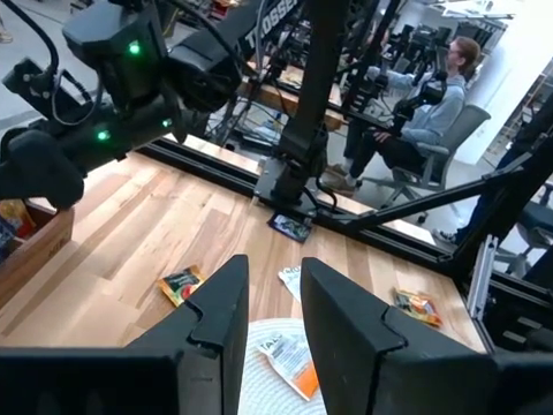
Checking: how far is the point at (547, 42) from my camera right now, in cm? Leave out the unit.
423.2
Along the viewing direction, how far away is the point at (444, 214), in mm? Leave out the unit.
3351
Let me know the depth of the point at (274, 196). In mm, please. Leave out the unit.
715
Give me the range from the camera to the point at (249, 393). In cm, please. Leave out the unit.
36.9
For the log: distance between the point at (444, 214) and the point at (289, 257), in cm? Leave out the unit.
309.7
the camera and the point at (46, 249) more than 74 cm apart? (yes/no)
No.
